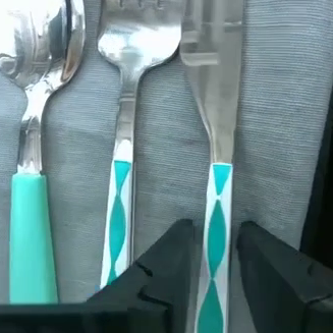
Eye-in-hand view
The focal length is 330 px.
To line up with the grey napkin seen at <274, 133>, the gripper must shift right.
